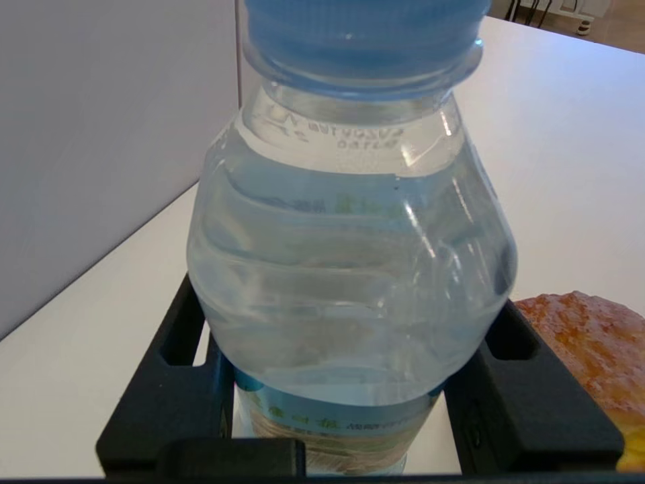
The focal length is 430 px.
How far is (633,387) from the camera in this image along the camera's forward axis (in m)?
0.15

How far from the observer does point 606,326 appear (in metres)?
0.16

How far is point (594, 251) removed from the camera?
283mm

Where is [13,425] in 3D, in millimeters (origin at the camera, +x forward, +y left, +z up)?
(173, 130, -77)

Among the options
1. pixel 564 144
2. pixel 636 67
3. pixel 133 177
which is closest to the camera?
pixel 133 177

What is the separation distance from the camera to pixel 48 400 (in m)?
0.18

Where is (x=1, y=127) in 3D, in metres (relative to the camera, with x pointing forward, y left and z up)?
(0.163, 0.126, 0.045)

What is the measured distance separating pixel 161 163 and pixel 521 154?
0.27 m

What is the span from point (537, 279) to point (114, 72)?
0.25m

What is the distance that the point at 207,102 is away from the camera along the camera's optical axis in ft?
0.89

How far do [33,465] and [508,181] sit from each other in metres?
0.33

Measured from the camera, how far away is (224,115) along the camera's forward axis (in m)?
0.29

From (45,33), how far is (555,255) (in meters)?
0.29

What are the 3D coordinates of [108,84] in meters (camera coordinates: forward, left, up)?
(0.199, 0.101, 0.074)

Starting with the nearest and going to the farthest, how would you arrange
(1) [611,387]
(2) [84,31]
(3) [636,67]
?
1. (1) [611,387]
2. (2) [84,31]
3. (3) [636,67]

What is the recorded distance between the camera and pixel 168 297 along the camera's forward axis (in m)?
0.23

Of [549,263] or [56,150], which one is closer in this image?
[56,150]

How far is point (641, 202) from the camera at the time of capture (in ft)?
1.06

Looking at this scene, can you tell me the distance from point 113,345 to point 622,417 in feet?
0.68

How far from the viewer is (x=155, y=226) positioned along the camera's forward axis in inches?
10.33

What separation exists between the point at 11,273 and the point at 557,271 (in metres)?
0.29

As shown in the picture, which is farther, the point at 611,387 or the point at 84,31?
the point at 84,31
